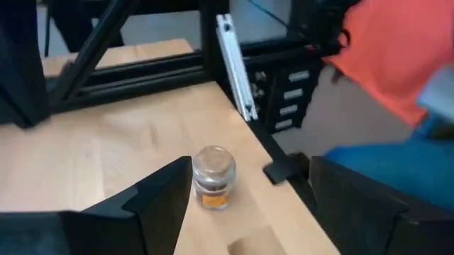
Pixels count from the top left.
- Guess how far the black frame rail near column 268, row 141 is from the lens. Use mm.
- 298 millimetres
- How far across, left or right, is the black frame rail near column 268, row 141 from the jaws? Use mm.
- 40 millimetres right
